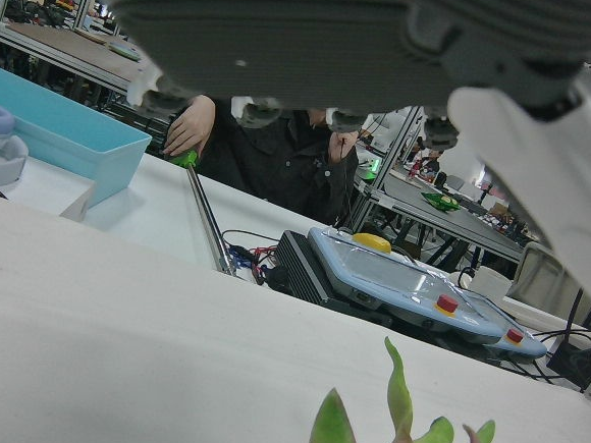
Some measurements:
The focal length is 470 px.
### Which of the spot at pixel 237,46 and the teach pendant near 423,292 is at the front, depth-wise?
the spot at pixel 237,46

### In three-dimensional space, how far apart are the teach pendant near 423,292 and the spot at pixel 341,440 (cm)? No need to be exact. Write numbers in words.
fifty-eight centimetres

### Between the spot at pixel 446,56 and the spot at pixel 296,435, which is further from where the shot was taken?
the spot at pixel 296,435

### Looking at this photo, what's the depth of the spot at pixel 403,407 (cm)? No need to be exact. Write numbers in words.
twenty-seven centimetres

